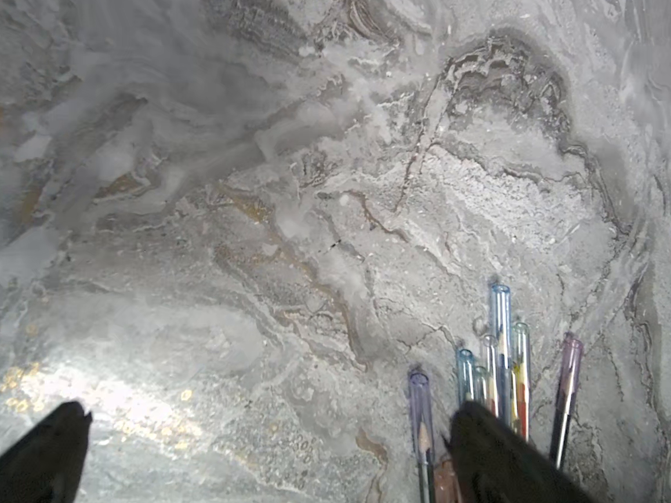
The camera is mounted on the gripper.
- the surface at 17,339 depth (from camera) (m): 0.116
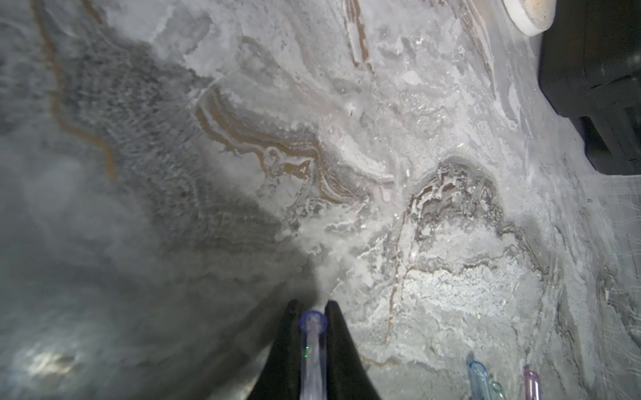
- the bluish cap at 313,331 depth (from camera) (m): 0.085
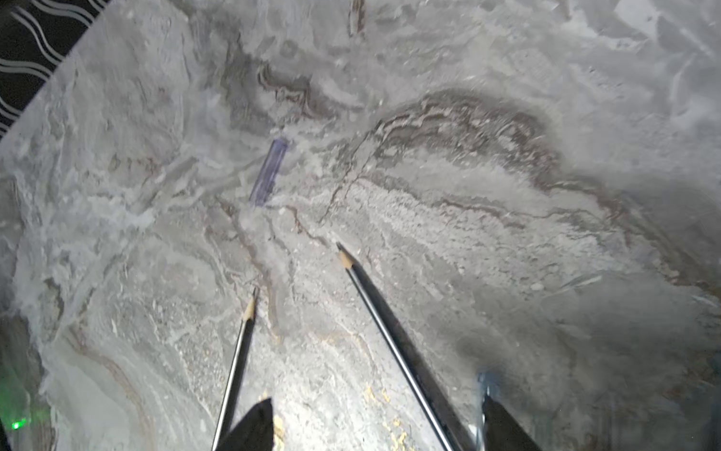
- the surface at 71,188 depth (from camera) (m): 0.315
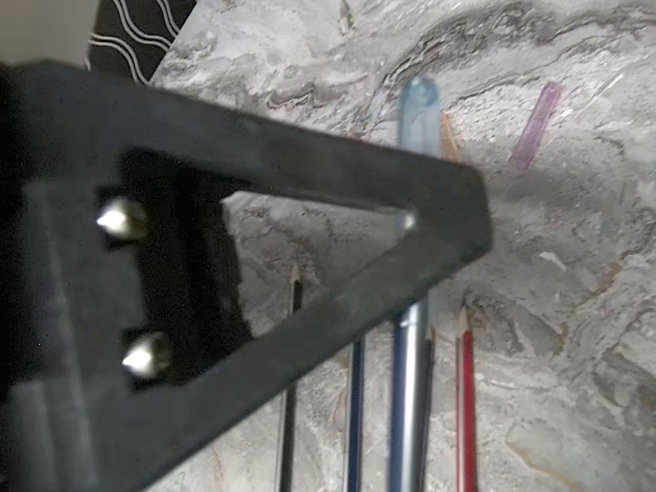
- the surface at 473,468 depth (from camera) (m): 0.185
